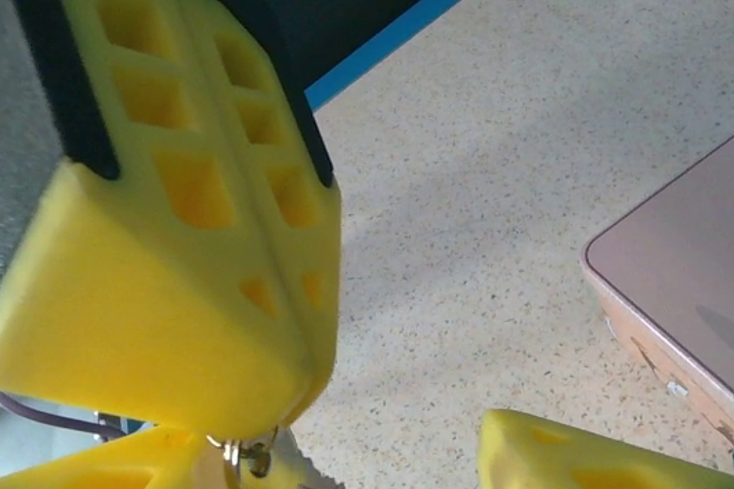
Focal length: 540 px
Input: Approach-axis distance from fingertips to the pink box near (705, 257), please. A rough figure will do.
Output: 6 inches
Input: For the pink box near (705, 257), what's the left/right correction for the gripper? A rough figure will do.
Output: 7 inches to the right
